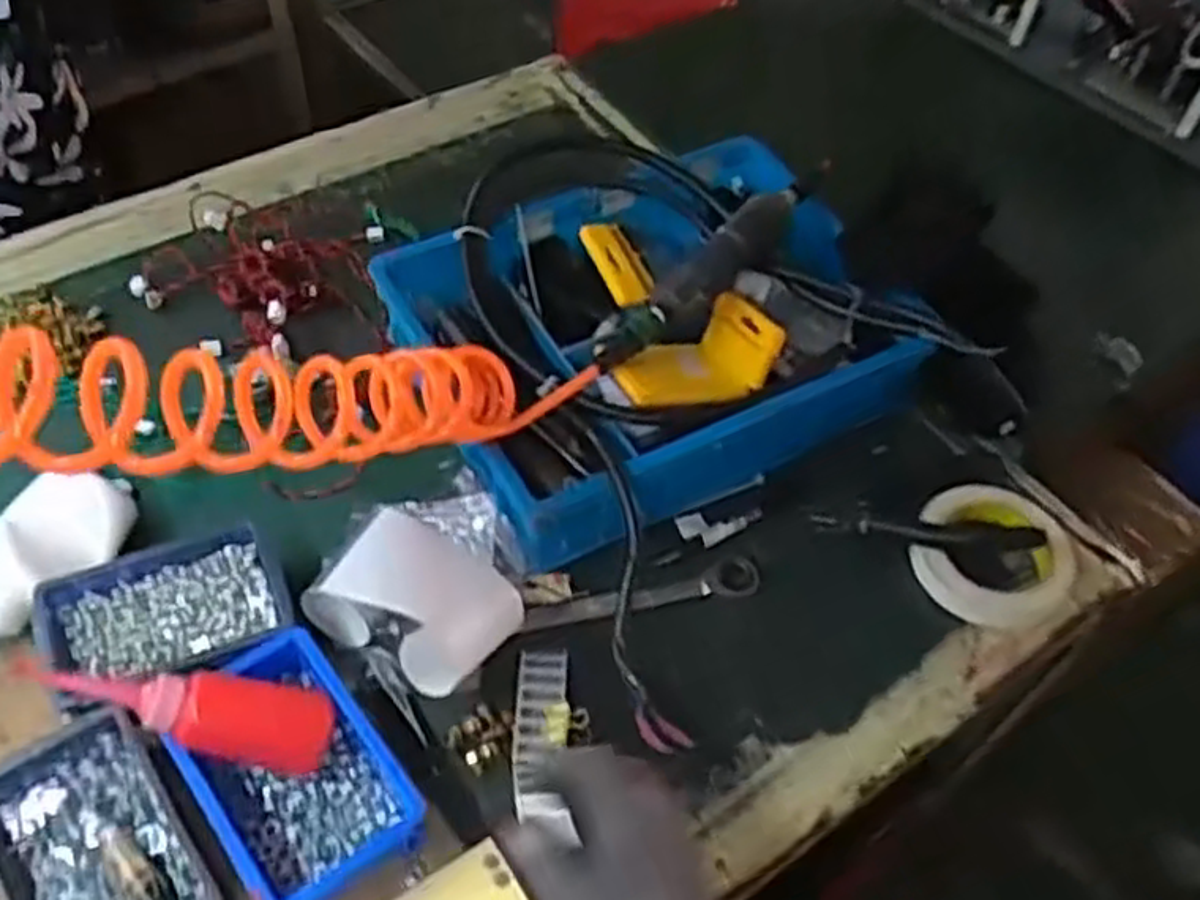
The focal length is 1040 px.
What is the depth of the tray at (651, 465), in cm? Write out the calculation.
Edges: (505, 518), (927, 341)
Actual size: about 36.0 cm
Size in pixels = sqrt((927 - 505)^2 + (518 - 341)^2) = 458 px
Distance = focal length * actual size / size in pixels = 1040 * 36.0 / 458 = 81.7 cm
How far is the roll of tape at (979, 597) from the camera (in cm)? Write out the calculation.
Edges: (907, 554), (1076, 555)
Actual size: about 12.2 cm
Size in pixels = sqrt((1076 - 907)^2 + (555 - 554)^2) = 169 px
Distance = focal length * actual size / size in pixels = 1040 * 12.2 / 169 = 75.1 cm
